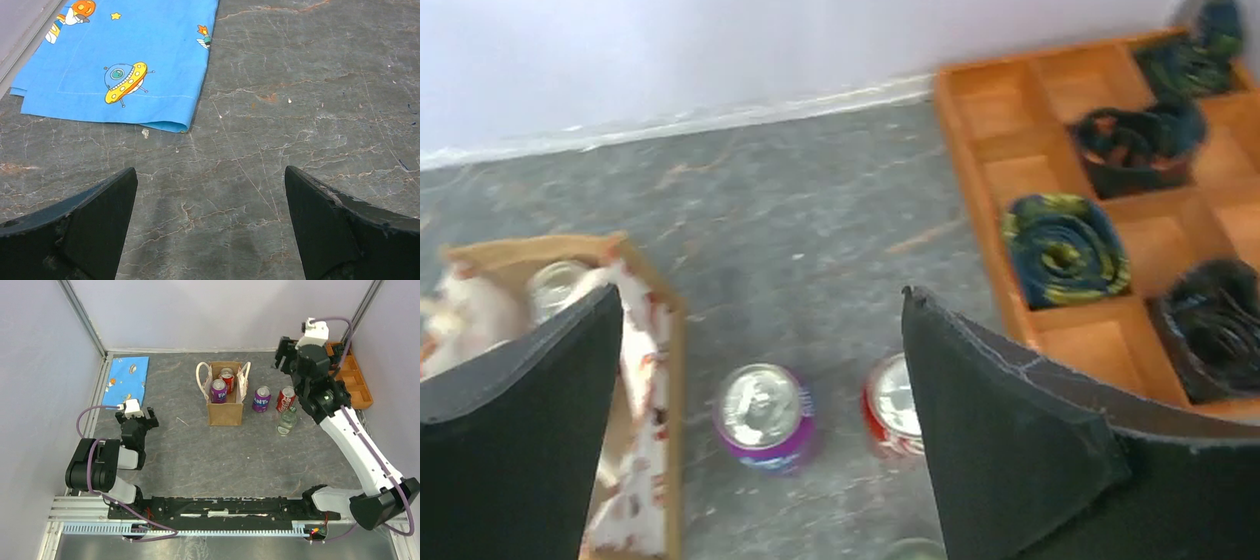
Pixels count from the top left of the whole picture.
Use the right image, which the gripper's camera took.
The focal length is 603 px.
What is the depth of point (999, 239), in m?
0.482
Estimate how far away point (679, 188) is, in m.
0.606
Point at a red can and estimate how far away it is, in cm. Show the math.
Location: (894, 405)
Opposite edges: (880, 363), (898, 453)
Size in pixels = sqrt((898 - 880)**2 + (453 - 363)**2) = 92 px
Physical size ~ 5.5 cm
Distance = focal length * physical size / size in pixels = 603 * 5.5 / 92 = 36.0 cm
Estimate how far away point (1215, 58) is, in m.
0.516
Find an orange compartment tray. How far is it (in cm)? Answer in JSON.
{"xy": [999, 100], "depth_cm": 59.8}
